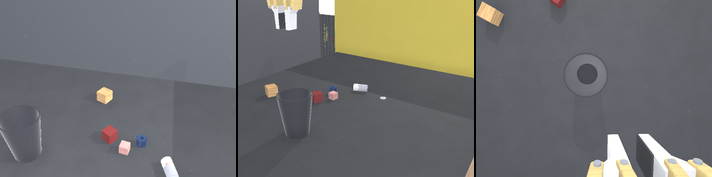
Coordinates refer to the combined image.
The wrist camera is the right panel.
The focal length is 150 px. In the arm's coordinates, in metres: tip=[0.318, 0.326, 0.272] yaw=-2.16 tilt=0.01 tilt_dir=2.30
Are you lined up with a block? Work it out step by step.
Block: at (490, 14)
Going straight down, the gripper lands at: (602, 93)
Error right in the image ≈ -0.275 m
Error up in the image ≈ 0.204 m
Image right, in the arm's axes = (cos(yaw), sin(yaw)) = (cos(-2.16), sin(-2.16)) = (-0.556, -0.831)
Image up, in the arm's axes = (-sin(yaw), cos(yaw)) = (0.831, -0.556)
Move = error right × image right + error up × image up = -0.275 × (-0.556, -0.831) + 0.204 × (0.831, -0.556) = (0.322, 0.115) m
New position = tip + move = (0.318, 0.326) + (0.322, 0.115) = (0.640, 0.441) m
Length of the move = √(0.322² + 0.115²) = 0.342 m
Lined up (within 0.02 m)? 0.342 ≥ 0.02, so no
